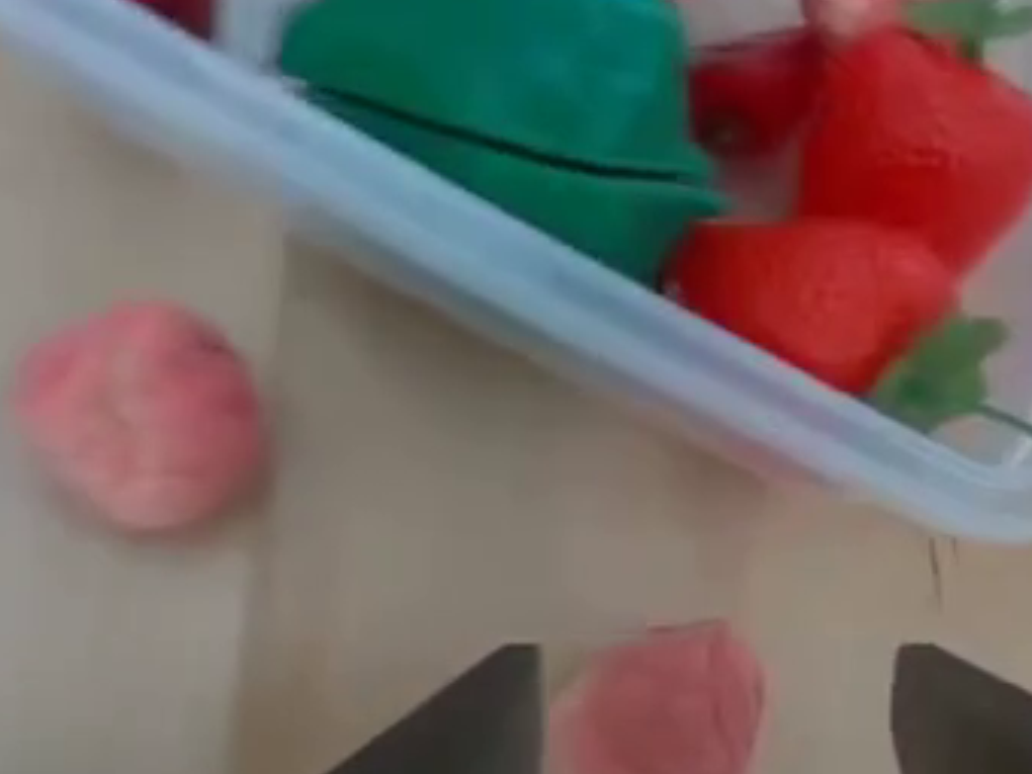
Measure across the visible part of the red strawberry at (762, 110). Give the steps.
Actual span ≈ 1.7 cm
Edges: (748, 40), (770, 150)
Span in pixels = √((770 - 748)² + (150 - 40)²) = 112 px
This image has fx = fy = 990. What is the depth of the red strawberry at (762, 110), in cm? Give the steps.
Depth = focal length × actual span / span in pixels = 990 × 1.7 / 112 = 15.0 cm
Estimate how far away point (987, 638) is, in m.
0.163
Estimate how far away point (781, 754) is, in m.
0.149
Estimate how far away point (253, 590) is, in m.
0.135
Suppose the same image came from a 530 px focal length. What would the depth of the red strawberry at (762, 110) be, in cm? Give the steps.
Depth = focal length × actual span / span in pixels = 530 × 1.7 / 112 = 8.0 cm
